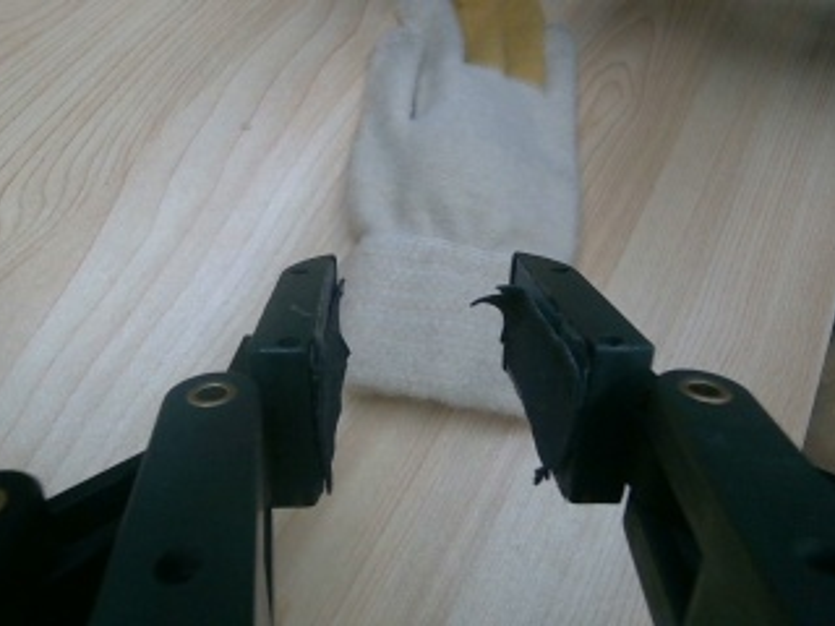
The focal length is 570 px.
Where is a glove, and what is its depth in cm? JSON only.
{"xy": [460, 173], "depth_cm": 19.1}
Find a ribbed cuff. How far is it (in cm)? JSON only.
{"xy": [421, 337], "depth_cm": 17.5}
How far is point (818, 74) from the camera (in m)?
0.277
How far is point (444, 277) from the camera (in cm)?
18.3
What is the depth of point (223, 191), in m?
0.209
